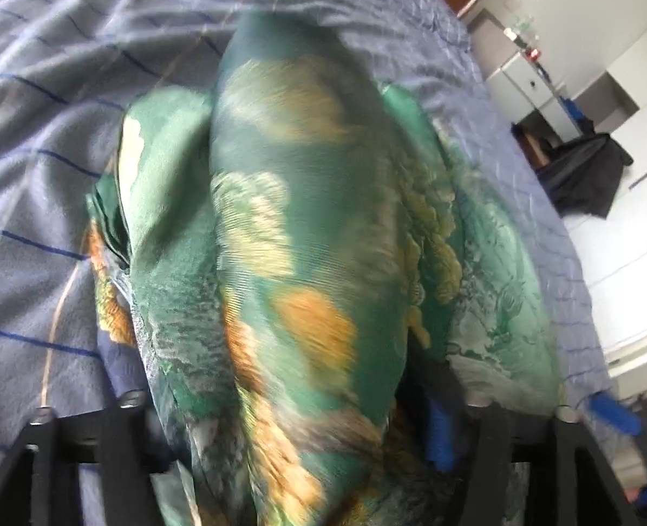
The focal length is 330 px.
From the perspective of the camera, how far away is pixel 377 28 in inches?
22.19

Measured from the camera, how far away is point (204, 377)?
0.075 m

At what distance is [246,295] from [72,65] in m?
0.168

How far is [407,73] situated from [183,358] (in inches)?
20.80

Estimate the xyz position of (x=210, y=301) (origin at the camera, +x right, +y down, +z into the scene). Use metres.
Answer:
(-0.027, 0.009, 0.077)

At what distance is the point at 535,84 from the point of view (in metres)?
1.335

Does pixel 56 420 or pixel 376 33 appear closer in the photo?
pixel 56 420

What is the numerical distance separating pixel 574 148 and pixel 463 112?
1.589 m

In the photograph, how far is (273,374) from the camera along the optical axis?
0.065 meters

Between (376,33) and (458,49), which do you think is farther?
(458,49)

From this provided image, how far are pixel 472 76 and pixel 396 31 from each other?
0.449m

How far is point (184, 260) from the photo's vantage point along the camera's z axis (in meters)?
0.078

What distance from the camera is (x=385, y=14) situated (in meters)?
0.760

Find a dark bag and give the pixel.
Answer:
[585,171]

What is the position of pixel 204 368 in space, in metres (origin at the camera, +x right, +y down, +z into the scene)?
(-0.029, 0.026, 0.076)

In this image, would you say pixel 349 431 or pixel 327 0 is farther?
pixel 327 0

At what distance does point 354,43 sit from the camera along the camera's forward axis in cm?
39.4

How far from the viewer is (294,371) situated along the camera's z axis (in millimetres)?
64
